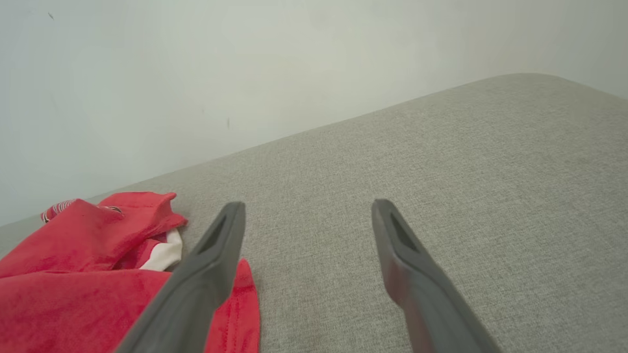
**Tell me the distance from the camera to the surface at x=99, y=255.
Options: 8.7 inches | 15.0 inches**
8.7 inches

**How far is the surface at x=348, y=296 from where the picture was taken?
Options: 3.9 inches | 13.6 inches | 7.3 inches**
7.3 inches

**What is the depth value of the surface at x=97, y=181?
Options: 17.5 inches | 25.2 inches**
25.2 inches

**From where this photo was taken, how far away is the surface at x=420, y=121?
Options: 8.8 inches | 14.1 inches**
14.1 inches

